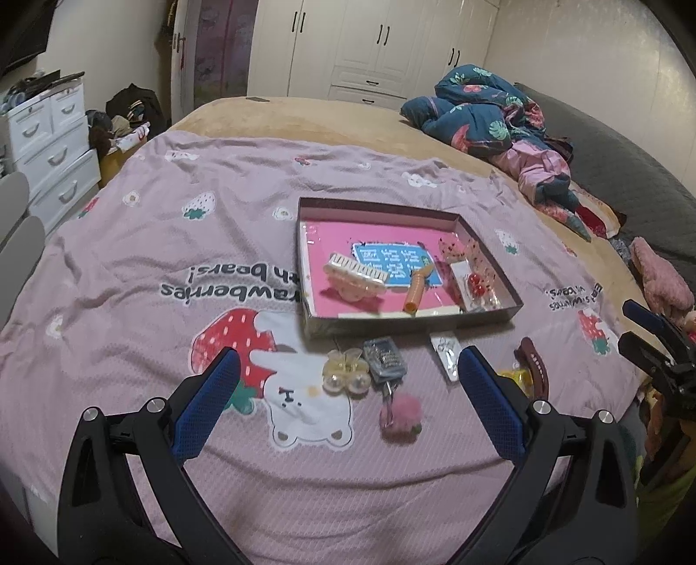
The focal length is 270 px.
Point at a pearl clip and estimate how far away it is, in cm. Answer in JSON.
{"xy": [346, 372], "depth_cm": 23.0}
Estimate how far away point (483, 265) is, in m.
0.38
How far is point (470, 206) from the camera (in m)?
0.58
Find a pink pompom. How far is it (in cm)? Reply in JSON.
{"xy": [400, 413], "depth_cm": 20.1}
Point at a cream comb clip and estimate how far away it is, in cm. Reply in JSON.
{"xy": [355, 274], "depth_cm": 29.9}
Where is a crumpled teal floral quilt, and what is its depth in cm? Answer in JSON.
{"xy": [492, 115], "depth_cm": 96.0}
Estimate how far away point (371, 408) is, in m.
0.23
